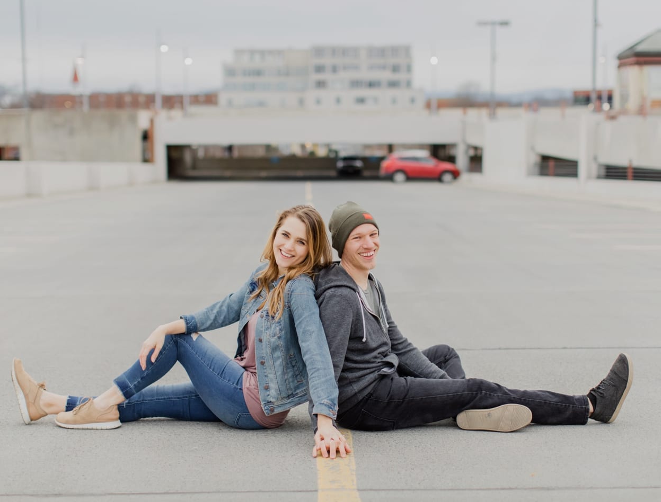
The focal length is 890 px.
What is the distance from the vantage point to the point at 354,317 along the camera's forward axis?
4537 mm

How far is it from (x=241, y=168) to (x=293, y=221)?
70.3 m

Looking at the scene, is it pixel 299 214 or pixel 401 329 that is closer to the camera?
pixel 299 214

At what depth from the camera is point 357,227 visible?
179 inches

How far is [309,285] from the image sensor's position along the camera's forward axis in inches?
177

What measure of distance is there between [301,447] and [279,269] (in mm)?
922

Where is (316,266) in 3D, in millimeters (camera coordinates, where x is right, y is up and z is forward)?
(-74, -81, 4617)

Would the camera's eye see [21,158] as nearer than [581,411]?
No

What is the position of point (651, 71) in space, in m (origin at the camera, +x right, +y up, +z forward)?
(14.74, 8.24, 40.85)

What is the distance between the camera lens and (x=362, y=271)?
4605mm

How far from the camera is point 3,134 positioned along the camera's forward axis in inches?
2353

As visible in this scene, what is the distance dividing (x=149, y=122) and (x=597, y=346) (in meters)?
55.4

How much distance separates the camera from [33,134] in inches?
2323

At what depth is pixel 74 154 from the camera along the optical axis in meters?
59.0

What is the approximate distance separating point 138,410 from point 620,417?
2.74m

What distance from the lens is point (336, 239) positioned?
4.65 metres

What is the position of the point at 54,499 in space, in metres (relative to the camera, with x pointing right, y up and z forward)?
(-1.18, -1.07, 3.81)

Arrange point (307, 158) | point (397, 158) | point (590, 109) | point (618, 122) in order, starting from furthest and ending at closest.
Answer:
point (307, 158) → point (397, 158) → point (590, 109) → point (618, 122)

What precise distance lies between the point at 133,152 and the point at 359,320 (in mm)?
55456

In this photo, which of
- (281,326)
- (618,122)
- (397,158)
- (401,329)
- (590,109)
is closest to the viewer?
(281,326)

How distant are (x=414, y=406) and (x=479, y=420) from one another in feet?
1.20

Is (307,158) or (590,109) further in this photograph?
(307,158)

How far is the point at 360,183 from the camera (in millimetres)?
50173
